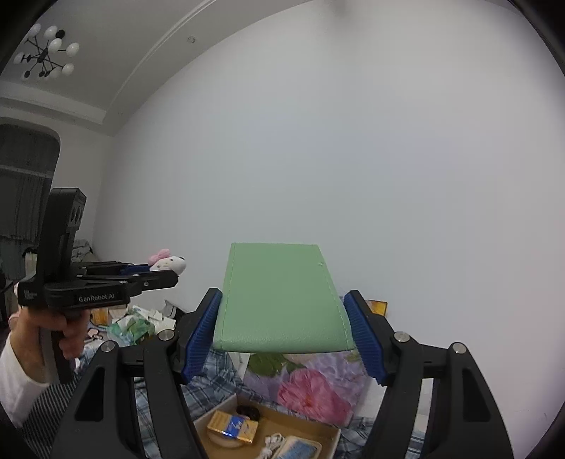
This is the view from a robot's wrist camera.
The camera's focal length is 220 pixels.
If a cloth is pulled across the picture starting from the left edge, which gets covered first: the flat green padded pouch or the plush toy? The plush toy
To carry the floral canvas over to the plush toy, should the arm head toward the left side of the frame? Yes
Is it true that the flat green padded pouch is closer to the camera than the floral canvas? Yes
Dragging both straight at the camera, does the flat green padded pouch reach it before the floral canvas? Yes
